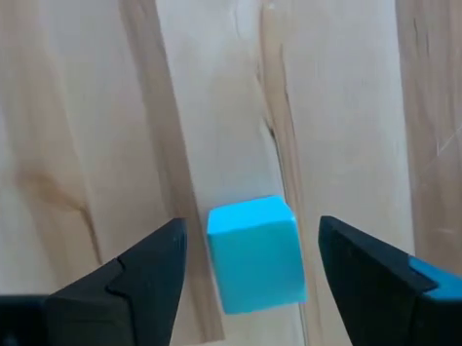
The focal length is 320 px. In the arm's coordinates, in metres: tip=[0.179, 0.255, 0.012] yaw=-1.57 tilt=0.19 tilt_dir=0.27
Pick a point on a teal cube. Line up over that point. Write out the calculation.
Teal cube: at (255, 254)
Where the gripper would land: (256, 229)
Gap right in the picture ≈ 0.000 m
Gap up in the picture ≈ -0.006 m
Picture right, in the arm's axes = (cos(yaw), sin(yaw)) = (cos(-1.57), sin(-1.57)) = (0.001, -1.000)
Picture up, in the arm's axes = (-sin(yaw), cos(yaw)) = (1.000, 0.001)
Move = gap right * picture right + gap up * picture up = 0.000 * (0.001, -1.000) + (-0.006) * (1.000, 0.001) = (-0.006, 0.000) m
Target = tip + move = (0.179, 0.255) + (-0.006, 0.000) = (0.173, 0.255) m
Distance to move = sqrt((-0.006)^2 + 0.000^2) = 0.006 m
Lined up before the move (within 0.02 m)? 0.006 < 0.02, so yes
